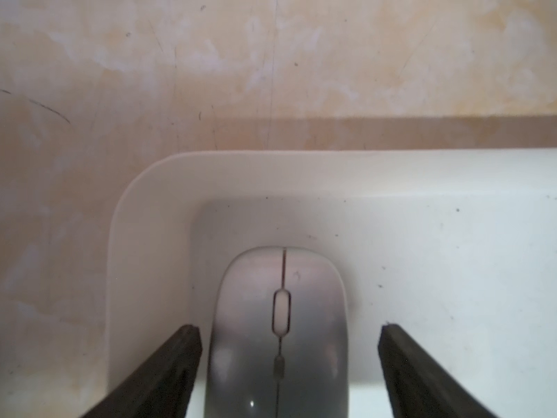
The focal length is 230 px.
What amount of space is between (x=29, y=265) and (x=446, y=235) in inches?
8.16

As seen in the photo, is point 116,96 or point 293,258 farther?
point 116,96

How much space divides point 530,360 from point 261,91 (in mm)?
187

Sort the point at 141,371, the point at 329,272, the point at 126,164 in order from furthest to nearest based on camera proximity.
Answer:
the point at 126,164
the point at 329,272
the point at 141,371

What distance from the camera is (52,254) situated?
0.388ft

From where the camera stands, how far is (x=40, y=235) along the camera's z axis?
0.119 meters

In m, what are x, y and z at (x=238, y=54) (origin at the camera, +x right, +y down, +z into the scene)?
(-0.021, -0.078, 0.126)

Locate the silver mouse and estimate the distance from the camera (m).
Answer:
(275, 276), 0.097 m

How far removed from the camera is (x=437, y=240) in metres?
0.117

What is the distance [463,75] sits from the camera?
12.6 cm

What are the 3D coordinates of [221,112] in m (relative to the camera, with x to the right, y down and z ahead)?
(-0.029, -0.047, 0.124)

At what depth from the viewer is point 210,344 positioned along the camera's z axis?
0.297 feet

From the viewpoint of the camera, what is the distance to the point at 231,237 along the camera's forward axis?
0.383 feet

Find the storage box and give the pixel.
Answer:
[152,173]

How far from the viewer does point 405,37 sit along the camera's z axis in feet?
0.416

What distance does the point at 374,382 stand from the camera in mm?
112

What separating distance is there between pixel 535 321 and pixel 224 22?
218 mm

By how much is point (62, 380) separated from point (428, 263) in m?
0.183

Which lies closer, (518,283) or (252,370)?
(252,370)
